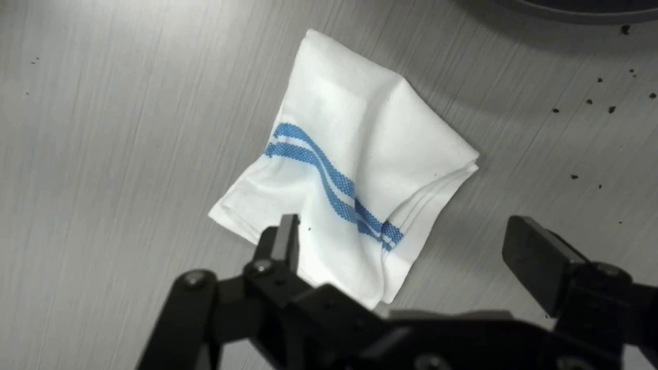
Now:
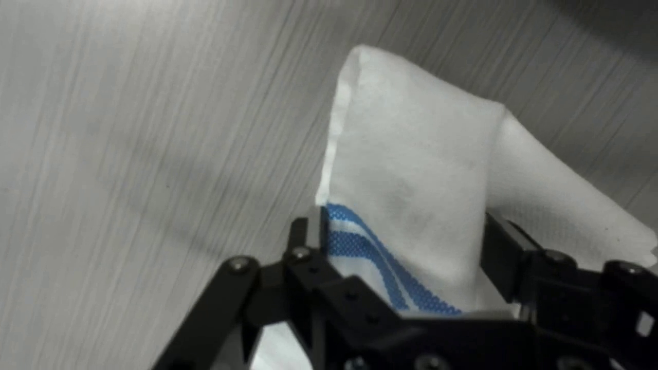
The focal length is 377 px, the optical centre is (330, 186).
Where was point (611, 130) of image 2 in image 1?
[518, 90]
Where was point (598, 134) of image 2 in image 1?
[510, 93]
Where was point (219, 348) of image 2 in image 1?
on the gripper
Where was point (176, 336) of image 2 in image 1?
on the gripper
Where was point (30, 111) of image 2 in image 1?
[175, 98]
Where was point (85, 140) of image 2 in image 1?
[206, 113]
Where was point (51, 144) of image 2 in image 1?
[185, 117]
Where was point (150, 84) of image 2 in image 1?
[244, 78]
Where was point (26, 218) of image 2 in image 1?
[169, 164]
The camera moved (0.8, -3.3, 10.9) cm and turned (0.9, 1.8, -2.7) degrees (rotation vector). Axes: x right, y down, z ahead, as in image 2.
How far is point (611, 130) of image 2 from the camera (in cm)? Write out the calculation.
In image 1: (518, 90)
Lens distortion: small
With the camera's turn undone = (518, 90) rotated by (-0.9, -1.8, 2.7) degrees = (507, 106)
Shift in x = 507 - 611 = -104 px
Pixels from centre = 507 - 330 = 177 px
Depth = (focal length · move right - pixels from centre · move ahead) / shift = (377 · 0.8 - 177 · 10.9) / (-104) = (301.6 - 1929.3) / (-104) = -1627.7 / (-104) = 15.7 cm
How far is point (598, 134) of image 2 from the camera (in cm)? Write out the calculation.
In image 1: (510, 93)
Lens distortion: small
With the camera's turn undone = (510, 93) rotated by (-0.9, -1.8, 2.7) degrees = (499, 109)
Shift in x = 499 - 598 = -99 px
Pixels from centre = 499 - 330 = 169 px
Depth = (focal length · move right - pixels from centre · move ahead) / shift = (377 · 0.8 - 169 · 10.9) / (-99) = (301.6 - 1842.1) / (-99) = -1540.5 / (-99) = 15.6 cm
